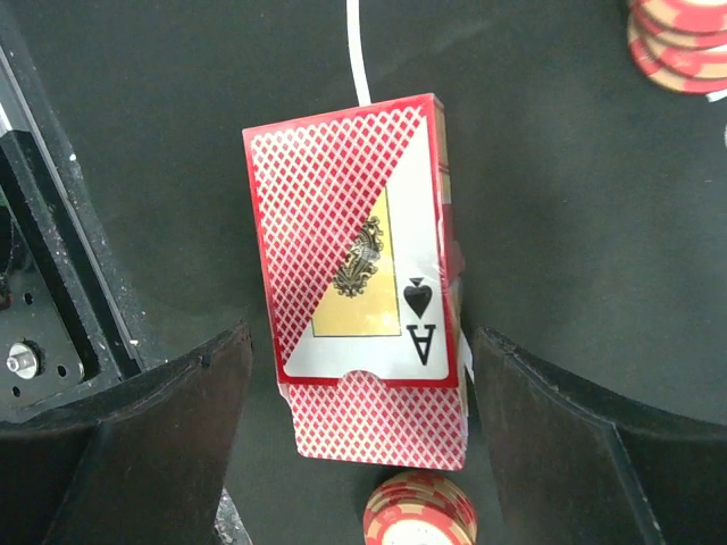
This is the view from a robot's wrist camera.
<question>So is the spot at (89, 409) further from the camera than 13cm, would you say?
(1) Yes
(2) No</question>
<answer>2</answer>
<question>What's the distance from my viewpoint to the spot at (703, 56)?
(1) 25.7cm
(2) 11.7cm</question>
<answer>2</answer>
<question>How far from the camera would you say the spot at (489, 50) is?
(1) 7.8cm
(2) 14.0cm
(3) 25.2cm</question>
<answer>2</answer>
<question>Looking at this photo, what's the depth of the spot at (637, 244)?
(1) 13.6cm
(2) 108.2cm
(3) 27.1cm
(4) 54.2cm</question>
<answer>1</answer>
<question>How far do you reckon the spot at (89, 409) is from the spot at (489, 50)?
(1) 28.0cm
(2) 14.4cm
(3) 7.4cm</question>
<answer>2</answer>
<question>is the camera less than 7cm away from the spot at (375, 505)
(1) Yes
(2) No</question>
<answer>2</answer>
